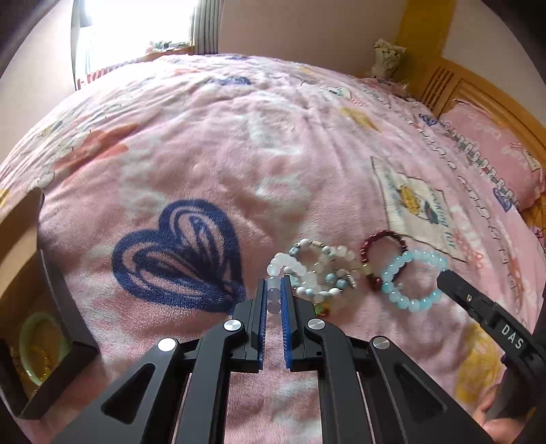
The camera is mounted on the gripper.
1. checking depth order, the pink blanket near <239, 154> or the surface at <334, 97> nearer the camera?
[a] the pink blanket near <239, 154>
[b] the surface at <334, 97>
a
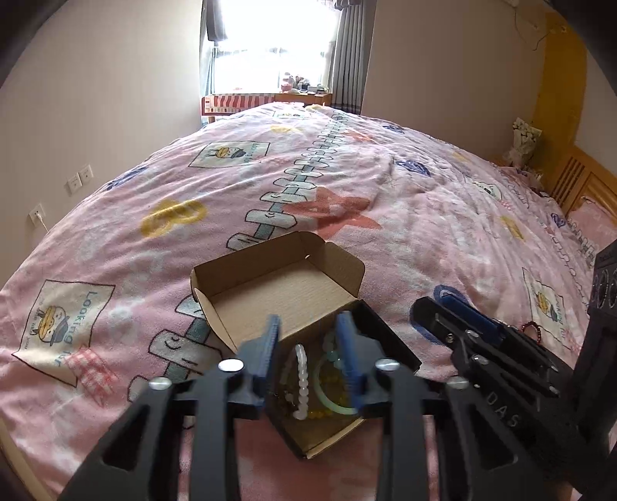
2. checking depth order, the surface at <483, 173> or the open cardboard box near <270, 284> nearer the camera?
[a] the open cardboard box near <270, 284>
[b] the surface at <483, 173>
a
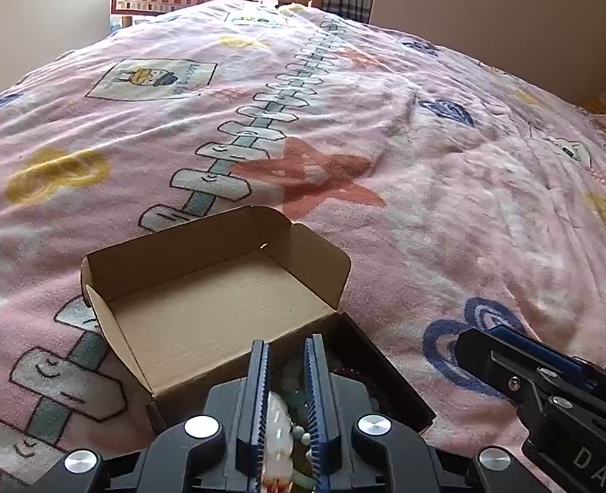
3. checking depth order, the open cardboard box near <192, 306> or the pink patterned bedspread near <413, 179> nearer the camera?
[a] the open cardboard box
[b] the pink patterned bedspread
a
